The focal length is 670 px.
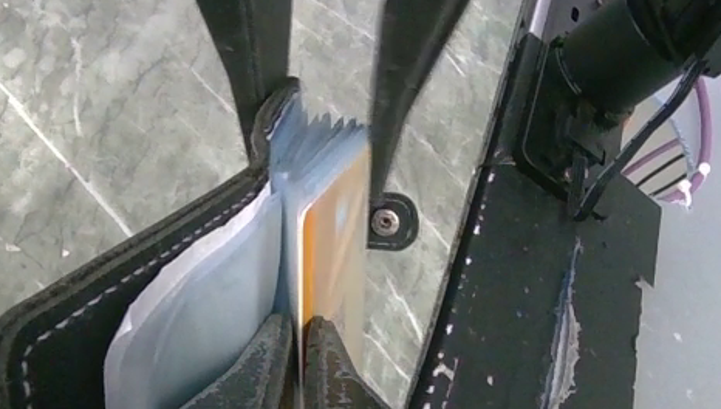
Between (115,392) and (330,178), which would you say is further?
(330,178)

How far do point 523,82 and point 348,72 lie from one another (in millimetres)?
126

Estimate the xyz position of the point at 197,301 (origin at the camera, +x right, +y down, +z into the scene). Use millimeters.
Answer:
(-28, 17, 114)

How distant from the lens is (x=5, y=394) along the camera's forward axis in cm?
8.2

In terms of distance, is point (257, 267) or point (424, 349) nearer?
point (257, 267)

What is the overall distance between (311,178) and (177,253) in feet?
0.114

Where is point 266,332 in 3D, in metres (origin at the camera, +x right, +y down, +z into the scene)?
(-0.018, 0.024, 0.126)

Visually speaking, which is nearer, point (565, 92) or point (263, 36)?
point (263, 36)

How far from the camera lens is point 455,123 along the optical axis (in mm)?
376

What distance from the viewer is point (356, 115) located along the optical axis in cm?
34.0

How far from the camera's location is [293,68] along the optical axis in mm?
332

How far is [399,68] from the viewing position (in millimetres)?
166

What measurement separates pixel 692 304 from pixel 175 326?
38.1cm

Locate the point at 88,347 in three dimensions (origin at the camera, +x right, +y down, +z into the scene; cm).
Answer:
(-4.0, 2.1, 9.6)

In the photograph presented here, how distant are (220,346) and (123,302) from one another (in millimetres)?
24

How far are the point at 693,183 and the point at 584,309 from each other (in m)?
0.165

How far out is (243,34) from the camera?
16.5cm

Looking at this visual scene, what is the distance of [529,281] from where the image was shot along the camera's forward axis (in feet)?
1.141

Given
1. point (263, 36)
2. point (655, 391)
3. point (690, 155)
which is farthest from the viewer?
point (690, 155)

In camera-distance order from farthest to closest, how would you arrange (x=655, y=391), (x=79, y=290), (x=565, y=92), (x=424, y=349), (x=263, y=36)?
(x=565, y=92), (x=655, y=391), (x=424, y=349), (x=263, y=36), (x=79, y=290)

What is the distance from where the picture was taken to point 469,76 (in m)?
0.401

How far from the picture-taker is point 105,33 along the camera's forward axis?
11.25 inches
